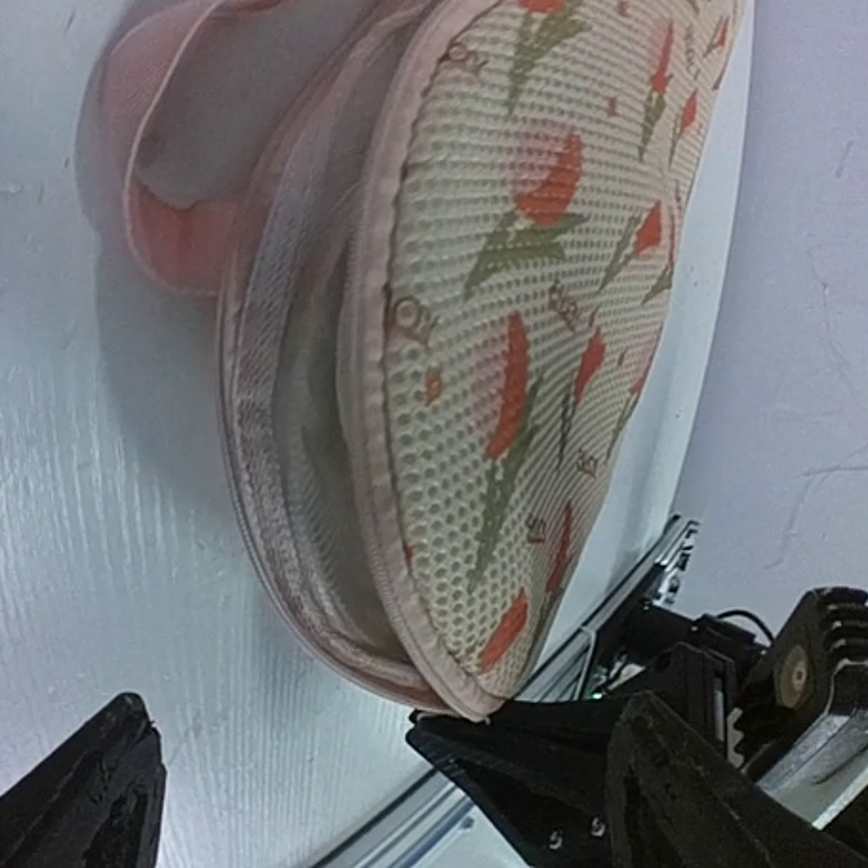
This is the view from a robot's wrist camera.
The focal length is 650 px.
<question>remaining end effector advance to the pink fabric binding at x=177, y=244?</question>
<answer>approximately 74mm</answer>
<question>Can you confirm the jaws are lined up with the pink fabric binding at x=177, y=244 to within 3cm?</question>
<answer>no</answer>
